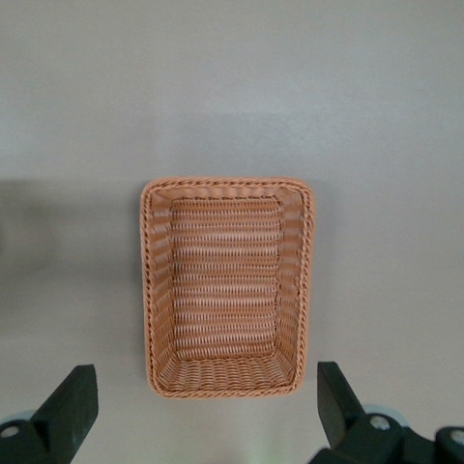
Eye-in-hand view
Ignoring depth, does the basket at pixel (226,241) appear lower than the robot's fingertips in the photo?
No
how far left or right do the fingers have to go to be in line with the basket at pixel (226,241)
0.6 cm right
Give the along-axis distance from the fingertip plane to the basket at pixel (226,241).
Approximately 42.6 cm
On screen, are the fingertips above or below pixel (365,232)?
Below
